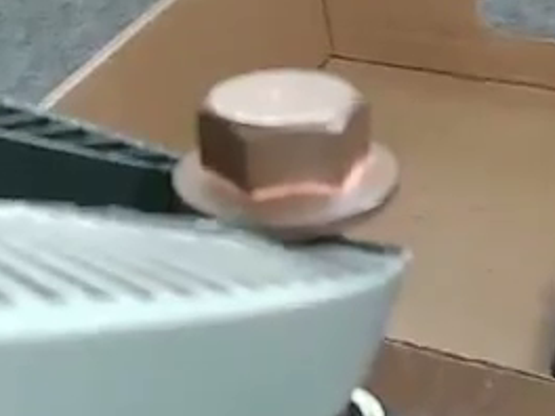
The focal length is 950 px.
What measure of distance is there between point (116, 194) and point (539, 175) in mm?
239

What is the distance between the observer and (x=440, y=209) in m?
0.312

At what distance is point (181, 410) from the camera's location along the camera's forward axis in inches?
2.50

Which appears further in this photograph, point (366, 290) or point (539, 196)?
point (539, 196)

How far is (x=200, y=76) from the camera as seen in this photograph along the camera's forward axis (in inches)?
12.76

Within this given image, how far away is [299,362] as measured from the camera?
0.242 ft

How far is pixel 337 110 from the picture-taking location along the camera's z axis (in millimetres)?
82

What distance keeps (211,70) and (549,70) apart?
0.121 metres

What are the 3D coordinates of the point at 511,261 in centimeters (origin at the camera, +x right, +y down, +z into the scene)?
(7.2, 1.6, 28.8)

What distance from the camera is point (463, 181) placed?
1.049 ft

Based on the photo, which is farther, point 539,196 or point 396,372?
point 539,196

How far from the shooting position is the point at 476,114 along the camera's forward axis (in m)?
0.346

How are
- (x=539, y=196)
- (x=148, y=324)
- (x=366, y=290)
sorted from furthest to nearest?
1. (x=539, y=196)
2. (x=366, y=290)
3. (x=148, y=324)

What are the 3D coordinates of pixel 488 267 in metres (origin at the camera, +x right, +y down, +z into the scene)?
(0.065, 0.018, 0.287)

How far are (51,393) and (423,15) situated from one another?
318 mm

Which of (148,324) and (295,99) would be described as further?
(295,99)

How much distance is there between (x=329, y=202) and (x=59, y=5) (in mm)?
425

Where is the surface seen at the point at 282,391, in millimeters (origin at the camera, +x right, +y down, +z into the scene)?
(0, 14, 73)

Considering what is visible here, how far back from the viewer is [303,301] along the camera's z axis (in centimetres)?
7.2

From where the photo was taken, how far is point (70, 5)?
0.482m

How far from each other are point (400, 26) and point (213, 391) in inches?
12.28

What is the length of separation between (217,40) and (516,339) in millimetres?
144

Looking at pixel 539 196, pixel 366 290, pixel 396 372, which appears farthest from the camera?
pixel 539 196
